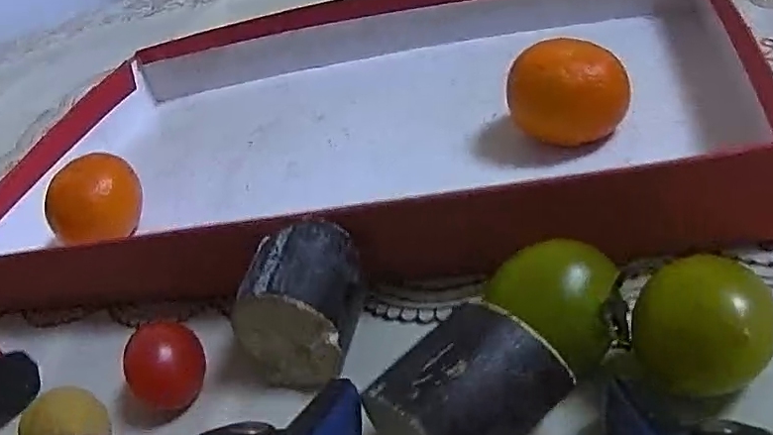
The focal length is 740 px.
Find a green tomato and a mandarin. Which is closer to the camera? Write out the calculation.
Green tomato: pixel (705, 322), depth ≈ 15.2 cm
Mandarin: pixel (567, 89), depth ≈ 25.1 cm
Compare the depths: 15.2 < 25.1
Answer: green tomato
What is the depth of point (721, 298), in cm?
15.3
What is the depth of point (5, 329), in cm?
25.4
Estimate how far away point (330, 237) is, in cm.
20.3
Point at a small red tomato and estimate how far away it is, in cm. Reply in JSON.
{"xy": [165, 363], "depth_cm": 19.3}
